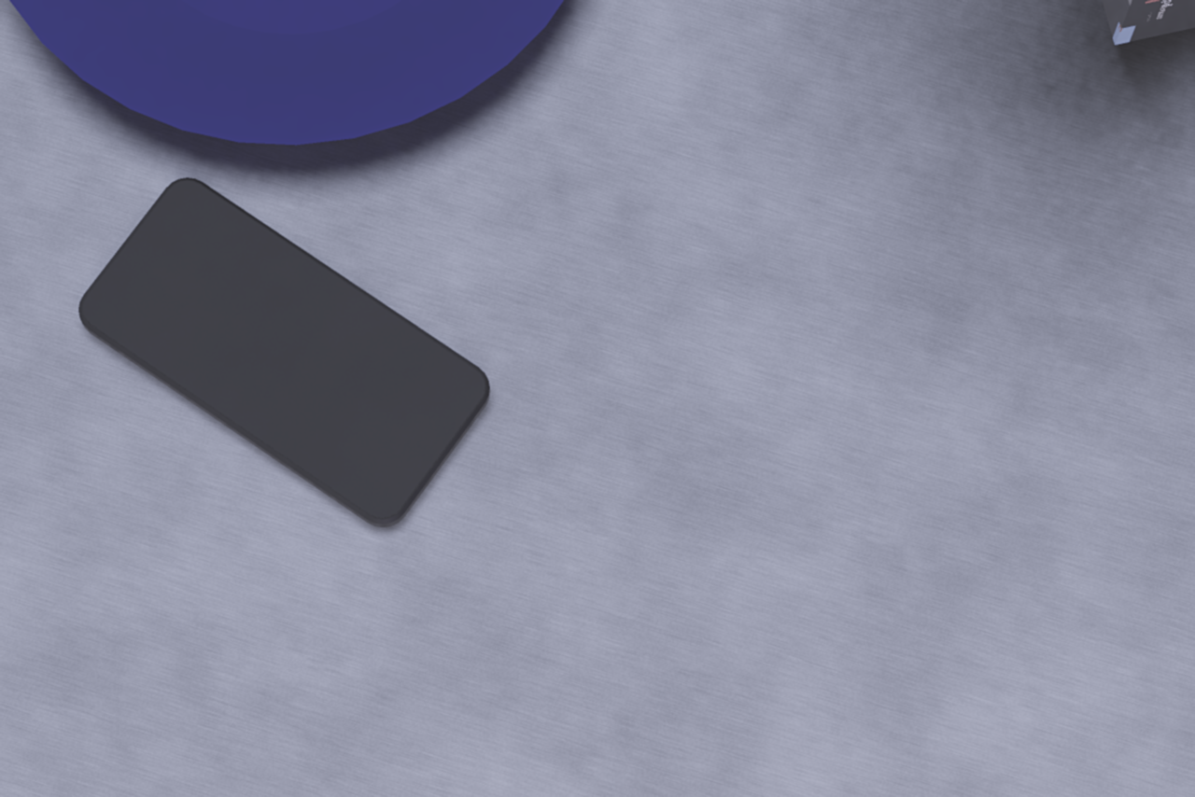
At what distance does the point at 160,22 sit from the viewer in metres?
1.441

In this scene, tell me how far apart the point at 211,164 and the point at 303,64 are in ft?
0.177

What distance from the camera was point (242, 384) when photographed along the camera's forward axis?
140.0 cm

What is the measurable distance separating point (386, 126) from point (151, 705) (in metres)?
0.241

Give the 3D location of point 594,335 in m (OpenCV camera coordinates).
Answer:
(-0.001, -0.025, 1.415)

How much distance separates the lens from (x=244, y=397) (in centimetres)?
139.8

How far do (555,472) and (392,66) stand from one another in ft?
0.574

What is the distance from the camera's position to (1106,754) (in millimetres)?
1370

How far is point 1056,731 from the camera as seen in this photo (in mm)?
1373

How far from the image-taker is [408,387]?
55.11 inches

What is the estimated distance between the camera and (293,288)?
141.1cm

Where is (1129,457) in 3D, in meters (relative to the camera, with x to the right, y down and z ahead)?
(0.206, 0.023, 1.402)

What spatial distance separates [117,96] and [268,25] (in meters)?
0.071

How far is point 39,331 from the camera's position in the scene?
1.414 m

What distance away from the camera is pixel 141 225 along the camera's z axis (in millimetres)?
1418

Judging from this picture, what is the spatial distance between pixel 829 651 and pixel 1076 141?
230 mm

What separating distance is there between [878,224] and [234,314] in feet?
0.836

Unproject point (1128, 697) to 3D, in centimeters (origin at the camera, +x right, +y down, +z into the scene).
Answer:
(20.1, 11.3, 137.6)
